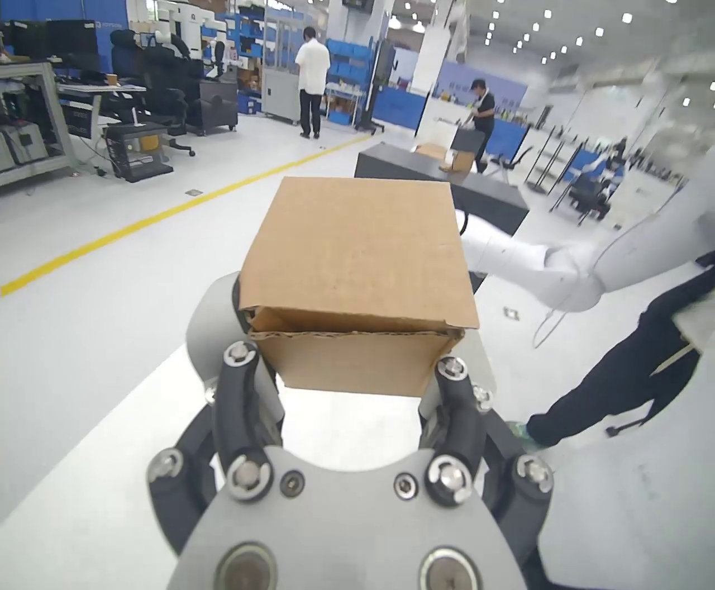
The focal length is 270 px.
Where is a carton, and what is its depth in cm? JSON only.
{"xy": [358, 269], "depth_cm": 9.3}
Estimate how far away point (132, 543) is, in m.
0.313
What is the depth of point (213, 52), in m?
3.652
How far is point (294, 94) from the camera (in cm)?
514.4
